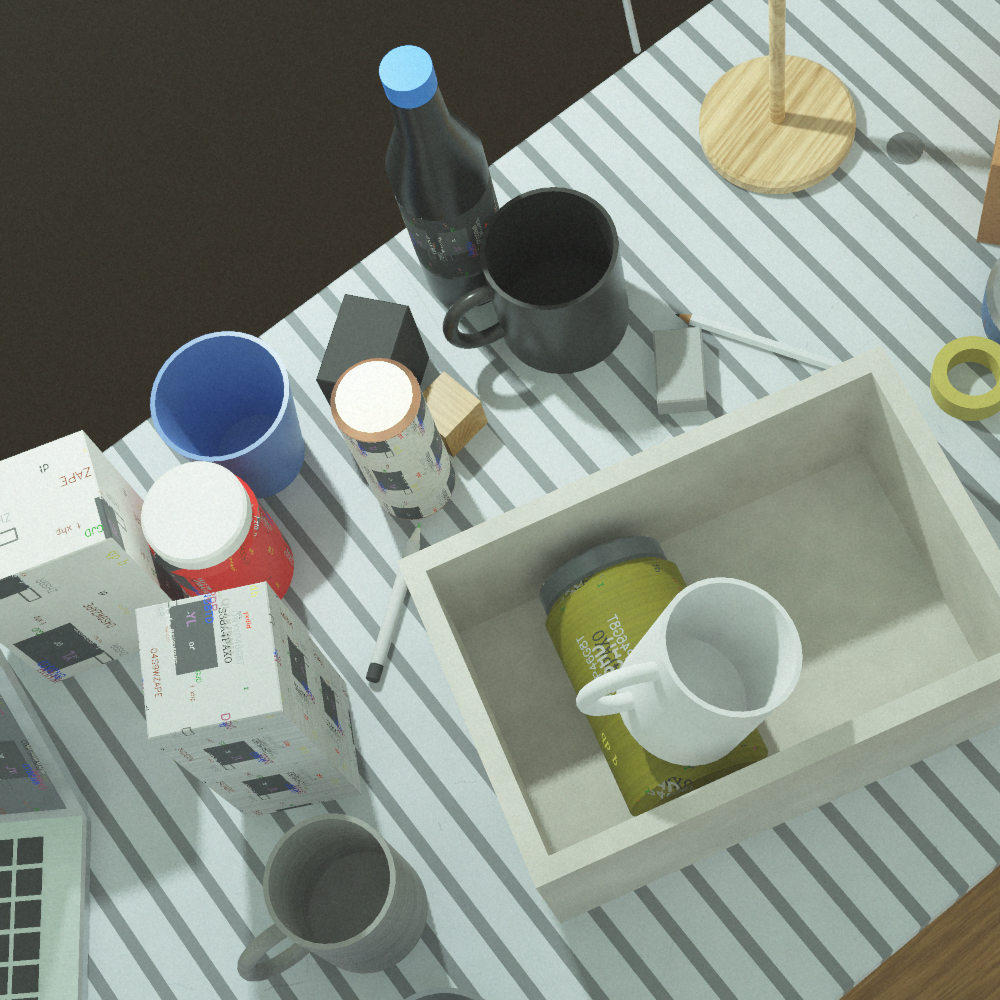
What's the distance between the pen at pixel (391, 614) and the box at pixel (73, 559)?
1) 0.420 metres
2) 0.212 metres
2
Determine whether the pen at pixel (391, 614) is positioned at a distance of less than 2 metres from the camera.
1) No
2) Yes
2
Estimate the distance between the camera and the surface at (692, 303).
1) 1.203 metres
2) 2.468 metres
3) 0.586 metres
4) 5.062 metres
1
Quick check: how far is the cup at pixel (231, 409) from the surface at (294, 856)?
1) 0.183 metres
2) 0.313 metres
2
